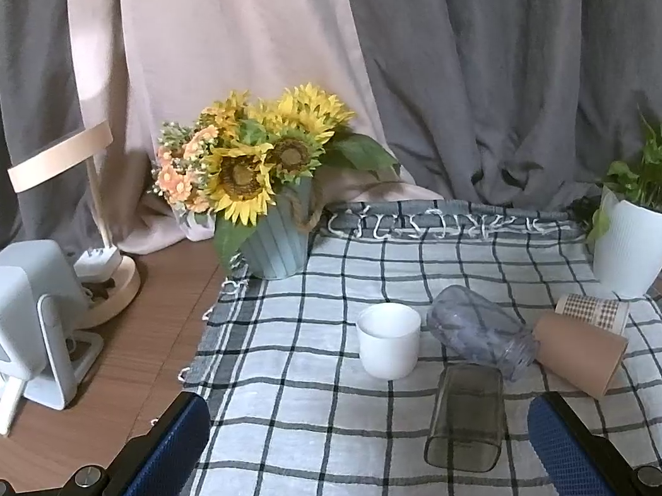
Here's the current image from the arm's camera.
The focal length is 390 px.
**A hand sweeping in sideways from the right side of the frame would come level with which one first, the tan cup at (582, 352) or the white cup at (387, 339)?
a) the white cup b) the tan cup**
b

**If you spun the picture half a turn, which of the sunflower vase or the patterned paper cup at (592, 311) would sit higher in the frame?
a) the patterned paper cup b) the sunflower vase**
a

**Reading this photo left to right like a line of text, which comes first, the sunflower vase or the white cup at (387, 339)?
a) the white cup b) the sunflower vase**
b

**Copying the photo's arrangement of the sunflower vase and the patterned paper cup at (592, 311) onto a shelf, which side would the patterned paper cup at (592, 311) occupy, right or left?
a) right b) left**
a

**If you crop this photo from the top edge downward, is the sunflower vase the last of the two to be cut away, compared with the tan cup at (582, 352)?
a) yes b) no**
b

